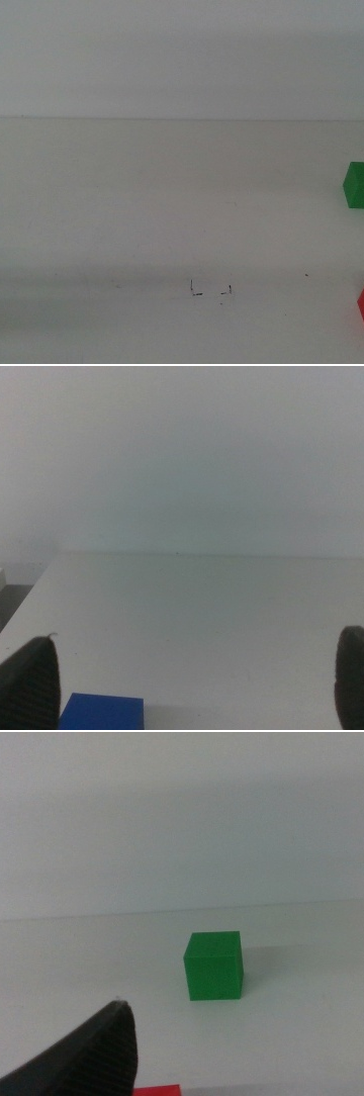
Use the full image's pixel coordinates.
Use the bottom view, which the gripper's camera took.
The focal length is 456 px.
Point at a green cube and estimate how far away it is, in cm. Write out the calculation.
Position in the image: (213, 966)
Edge pixels: (212, 933), (214, 999)
Size in the image = √((214 − 212)² + (999 − 933)²) = 66 px
True size ≈ 6.7 cm
Distance from the camera = focal length × true size / size in the image = 456 × 6.7 / 66 = 46.3 cm
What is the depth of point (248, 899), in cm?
65.1
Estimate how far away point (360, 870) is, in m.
0.633
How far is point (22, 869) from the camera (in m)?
0.629
